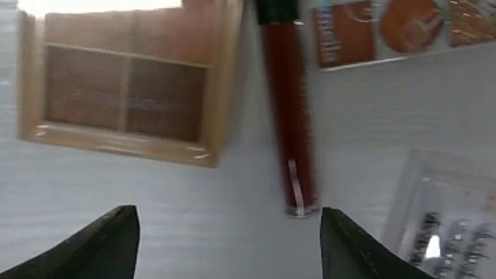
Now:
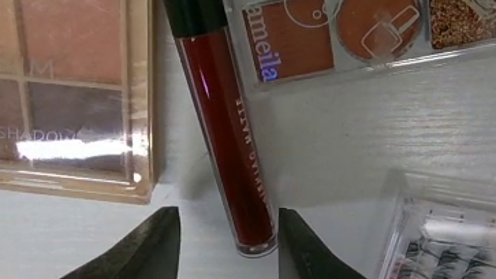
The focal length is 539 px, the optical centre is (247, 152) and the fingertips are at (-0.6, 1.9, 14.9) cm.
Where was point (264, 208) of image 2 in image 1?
[312, 175]
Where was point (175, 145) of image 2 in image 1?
[243, 118]
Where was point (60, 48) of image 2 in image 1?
[165, 31]
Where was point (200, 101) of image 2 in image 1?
[271, 79]
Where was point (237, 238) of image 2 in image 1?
[285, 201]
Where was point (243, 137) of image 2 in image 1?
[301, 110]
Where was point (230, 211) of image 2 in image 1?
[283, 176]
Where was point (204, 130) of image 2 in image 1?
[270, 104]
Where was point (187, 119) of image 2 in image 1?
[255, 96]
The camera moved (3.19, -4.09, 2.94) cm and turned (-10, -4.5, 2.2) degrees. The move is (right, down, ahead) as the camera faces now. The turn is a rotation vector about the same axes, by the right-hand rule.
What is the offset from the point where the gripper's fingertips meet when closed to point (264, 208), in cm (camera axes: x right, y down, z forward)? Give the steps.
Match in image 1: (312, 175)
Lens distortion: small
With the camera's turn undone = (312, 175) rotated by (10, 4.5, -2.2) degrees = (355, 77)
Disparity in y = 77 - 208 = -131 px
Pixels from centre = 77 - 152 = -75 px
Depth = (focal length × move down - pixels from centre × move ahead) / disparity = (539 × (-4.09) - (-75) × 2.94) / (-131) = (-2204.51 - (-220.5)) / (-131) = -1984.01 / (-131) = 15.1 cm
Right of the camera = (x - centre x) × depth / focal length = (264 - 247) × 15.1 / 539 = 0.5 cm
Down from the camera = (y - centre y) × depth / focal length = (208 - 152) × 15.1 / 539 = 1.6 cm
From the fingertips = (right, down, depth) - fingertips = (0.5, 1.6, 15.1) - (-0.6, 1.9, 14.9) = (1.1, -0.3, 0.2) cm
Would closing now pinch that exact spot? yes
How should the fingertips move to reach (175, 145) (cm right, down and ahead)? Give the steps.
Match in image 1: (243, 118)
Lens distortion: small
With the camera's turn undone = (243, 118) rotated by (10, 4.5, -2.2) degrees = (283, 21)
Disparity in y = 21 - 145 = -124 px
Pixels from centre = 21 - 152 = -131 px
Depth = (focal length × move down - pixels from centre × move ahead) / disparity = (539 × (-4.09) - (-131) × 2.94) / (-124) = (-2204.51 - (-385.14)) / (-124) = -1819.37 / (-124) = 14.7 cm
Right of the camera = (x - centre x) × depth / focal length = (175 - 247) × 14.7 / 539 = -2.0 cm
Down from the camera = (y - centre y) × depth / focal length = (145 - 152) × 14.7 / 539 = -0.2 cm
From the fingertips = (right, down, depth) - fingertips = (-2.0, -0.2, 14.7) - (-0.6, 1.9, 14.9) = (-1.4, -2.1, -0.2) cm
Would closing now pinch that exact spot? maybe
